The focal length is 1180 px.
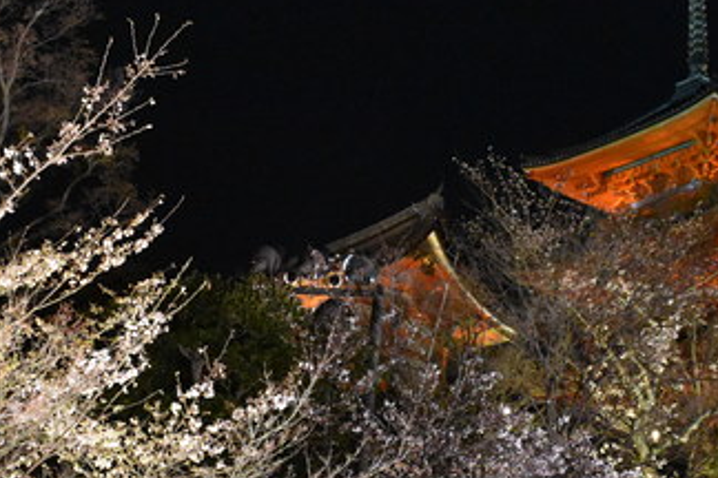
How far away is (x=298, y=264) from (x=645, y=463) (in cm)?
498

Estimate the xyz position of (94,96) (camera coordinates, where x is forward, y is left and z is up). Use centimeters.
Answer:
(951, 212, 113)

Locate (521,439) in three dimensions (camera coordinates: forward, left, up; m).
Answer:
(11.92, -1.65, -2.04)

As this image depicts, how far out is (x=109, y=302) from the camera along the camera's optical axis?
45.5ft

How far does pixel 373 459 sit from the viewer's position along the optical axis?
1109 centimetres

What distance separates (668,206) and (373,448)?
1656 centimetres

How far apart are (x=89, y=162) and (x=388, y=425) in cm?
762

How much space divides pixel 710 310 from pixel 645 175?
9.84m

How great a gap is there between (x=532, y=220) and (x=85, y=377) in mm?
10949

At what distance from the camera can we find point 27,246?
1613cm

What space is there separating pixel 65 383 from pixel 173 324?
4121mm

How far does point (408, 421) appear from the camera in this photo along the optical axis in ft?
35.3

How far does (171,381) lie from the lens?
1162 cm

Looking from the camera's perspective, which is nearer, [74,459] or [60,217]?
[74,459]

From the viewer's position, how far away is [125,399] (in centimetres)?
1140

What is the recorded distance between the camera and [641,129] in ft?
86.0

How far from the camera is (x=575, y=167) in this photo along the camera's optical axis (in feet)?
92.3

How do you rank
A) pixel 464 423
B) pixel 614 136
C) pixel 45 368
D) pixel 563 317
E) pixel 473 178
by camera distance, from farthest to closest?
pixel 614 136
pixel 473 178
pixel 563 317
pixel 464 423
pixel 45 368

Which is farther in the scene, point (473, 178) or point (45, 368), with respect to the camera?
point (473, 178)

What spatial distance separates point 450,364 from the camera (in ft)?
58.3

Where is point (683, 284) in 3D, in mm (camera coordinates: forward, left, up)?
(16716, -4548, -652)

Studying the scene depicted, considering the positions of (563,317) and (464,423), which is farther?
(563,317)

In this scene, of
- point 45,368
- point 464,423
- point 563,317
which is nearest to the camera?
point 45,368
